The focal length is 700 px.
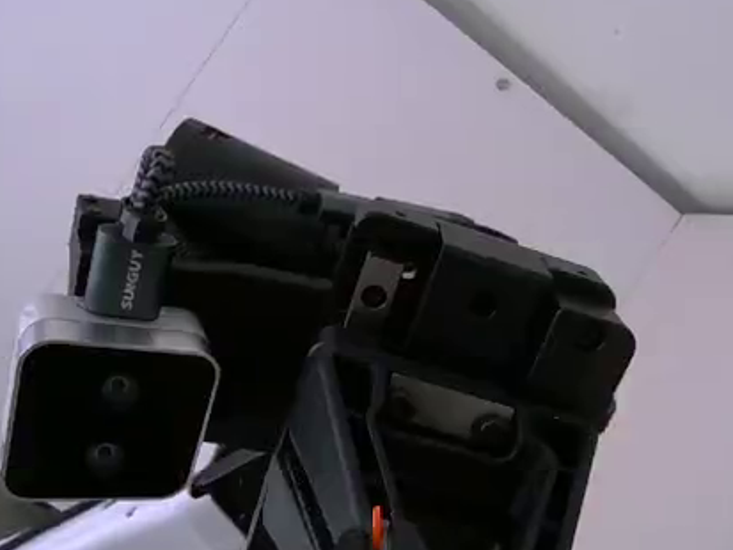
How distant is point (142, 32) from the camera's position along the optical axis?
804 mm

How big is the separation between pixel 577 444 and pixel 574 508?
1.7cm

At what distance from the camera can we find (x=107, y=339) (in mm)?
147

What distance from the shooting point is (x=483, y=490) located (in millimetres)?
146

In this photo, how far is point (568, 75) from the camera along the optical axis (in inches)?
33.97

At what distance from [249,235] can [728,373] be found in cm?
61.8

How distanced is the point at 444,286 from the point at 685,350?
2.256 feet

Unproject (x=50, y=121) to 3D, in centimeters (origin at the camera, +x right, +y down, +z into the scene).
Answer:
(-35.7, -17.3, 79.6)

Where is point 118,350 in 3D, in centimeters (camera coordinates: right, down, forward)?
(-5.2, 1.6, 14.7)

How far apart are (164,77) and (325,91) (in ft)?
0.612

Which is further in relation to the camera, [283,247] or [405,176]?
[405,176]

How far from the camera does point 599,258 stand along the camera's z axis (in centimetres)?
91.4

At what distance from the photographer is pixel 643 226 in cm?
92.2

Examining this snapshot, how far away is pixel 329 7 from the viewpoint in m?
0.837

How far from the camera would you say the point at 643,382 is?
2.568 feet

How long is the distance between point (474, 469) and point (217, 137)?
0.142 m

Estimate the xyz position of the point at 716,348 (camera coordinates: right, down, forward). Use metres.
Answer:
(0.364, 0.077, 0.714)

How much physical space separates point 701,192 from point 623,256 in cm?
12.5

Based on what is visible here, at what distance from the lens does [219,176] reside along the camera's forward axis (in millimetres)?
218

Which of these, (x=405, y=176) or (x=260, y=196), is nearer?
(x=260, y=196)

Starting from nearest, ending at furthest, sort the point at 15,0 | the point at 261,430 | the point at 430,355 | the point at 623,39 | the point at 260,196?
the point at 430,355, the point at 261,430, the point at 260,196, the point at 623,39, the point at 15,0

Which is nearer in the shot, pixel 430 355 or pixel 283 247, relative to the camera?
pixel 430 355

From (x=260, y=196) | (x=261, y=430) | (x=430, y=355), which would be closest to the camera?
(x=430, y=355)
